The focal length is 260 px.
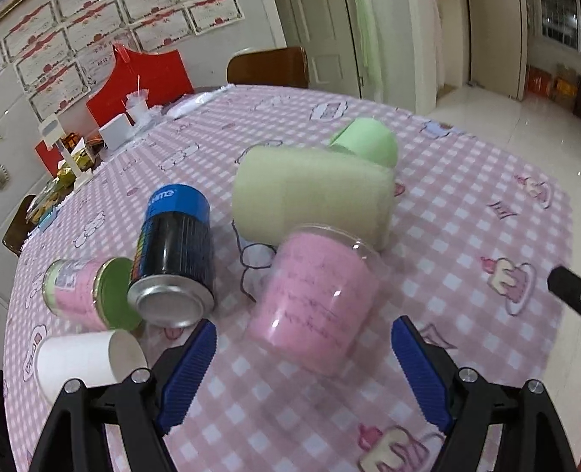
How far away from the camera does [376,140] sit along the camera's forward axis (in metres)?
0.218

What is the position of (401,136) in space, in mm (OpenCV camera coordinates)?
(142, -132, 306)

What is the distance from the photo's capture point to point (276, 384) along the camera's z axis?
14.8cm

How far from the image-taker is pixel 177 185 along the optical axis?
222 mm

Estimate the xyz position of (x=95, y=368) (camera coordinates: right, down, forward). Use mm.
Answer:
(-133, 86, 124)

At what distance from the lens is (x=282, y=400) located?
0.139 meters

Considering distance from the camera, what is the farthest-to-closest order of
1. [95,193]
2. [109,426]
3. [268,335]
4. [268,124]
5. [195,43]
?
[195,43] > [95,193] > [268,124] > [109,426] > [268,335]

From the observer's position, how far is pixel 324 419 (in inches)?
4.97

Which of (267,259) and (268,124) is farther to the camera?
(268,124)

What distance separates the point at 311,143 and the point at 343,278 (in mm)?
251

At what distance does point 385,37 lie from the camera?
1.547 metres

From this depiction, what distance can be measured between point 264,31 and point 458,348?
159.5 centimetres

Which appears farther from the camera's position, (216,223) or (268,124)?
(268,124)

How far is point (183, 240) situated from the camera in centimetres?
18.1

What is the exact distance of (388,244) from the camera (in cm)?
20.0

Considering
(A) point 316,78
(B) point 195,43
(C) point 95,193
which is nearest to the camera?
(C) point 95,193

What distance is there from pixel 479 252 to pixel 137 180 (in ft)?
1.676

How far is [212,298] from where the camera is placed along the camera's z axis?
176mm

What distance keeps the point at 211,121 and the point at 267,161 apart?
0.424 metres

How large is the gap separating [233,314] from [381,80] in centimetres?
229.3

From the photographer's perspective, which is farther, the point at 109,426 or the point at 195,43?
the point at 195,43

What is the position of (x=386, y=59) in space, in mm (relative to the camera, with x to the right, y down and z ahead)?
(757, -1450, 1702)

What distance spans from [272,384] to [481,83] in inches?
144.77
